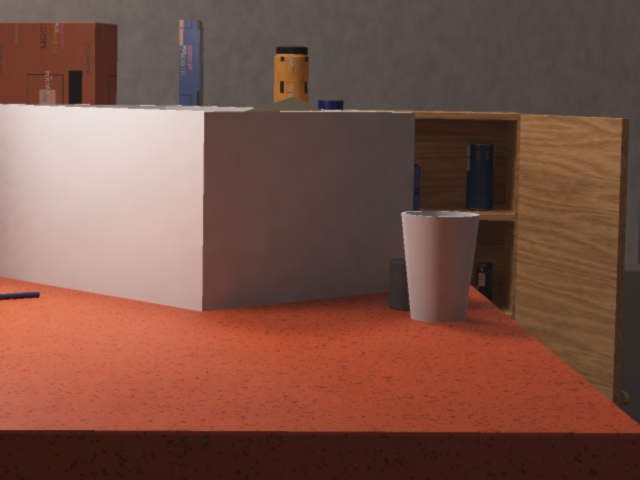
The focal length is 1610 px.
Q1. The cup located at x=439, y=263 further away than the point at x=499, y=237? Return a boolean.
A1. false

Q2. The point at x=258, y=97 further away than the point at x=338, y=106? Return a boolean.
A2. true

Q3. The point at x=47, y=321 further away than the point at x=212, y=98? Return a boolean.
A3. false

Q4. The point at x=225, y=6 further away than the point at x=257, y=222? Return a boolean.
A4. true

